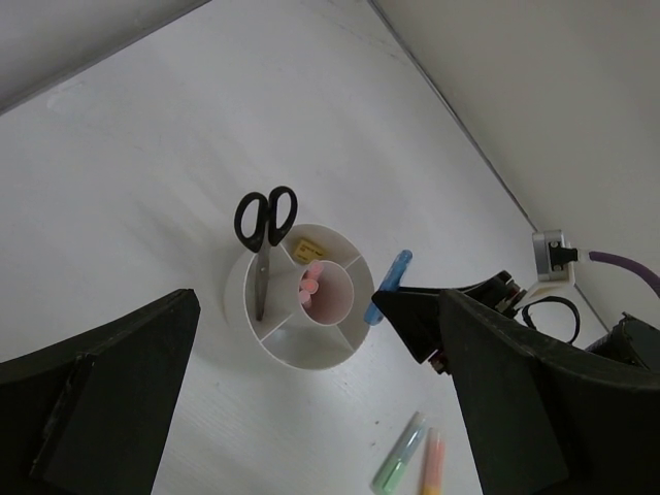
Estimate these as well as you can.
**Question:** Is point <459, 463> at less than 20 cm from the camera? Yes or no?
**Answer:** no

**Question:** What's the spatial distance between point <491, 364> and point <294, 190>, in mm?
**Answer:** 443

